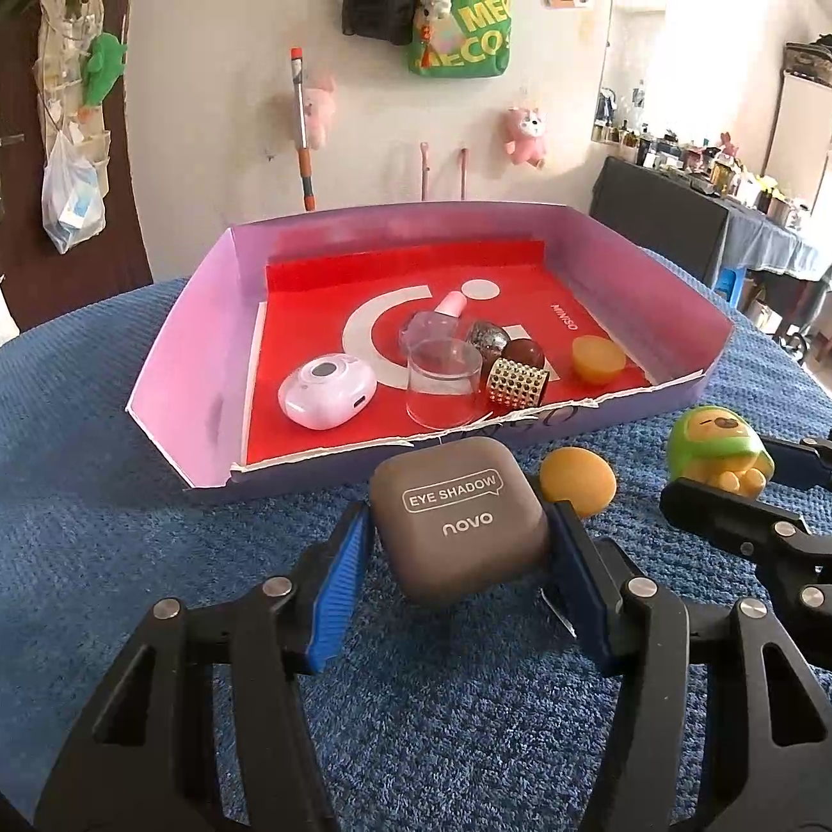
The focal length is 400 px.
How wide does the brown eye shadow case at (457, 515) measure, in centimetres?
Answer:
4.6 cm
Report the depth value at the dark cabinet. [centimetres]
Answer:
113.4 cm
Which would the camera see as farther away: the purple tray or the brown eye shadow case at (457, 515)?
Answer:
The purple tray
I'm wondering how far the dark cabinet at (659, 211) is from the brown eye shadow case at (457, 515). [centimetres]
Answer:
144.5 cm
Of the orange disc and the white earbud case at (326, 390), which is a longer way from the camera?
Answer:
The orange disc
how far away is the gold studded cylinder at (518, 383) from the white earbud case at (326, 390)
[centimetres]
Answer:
9.8 cm
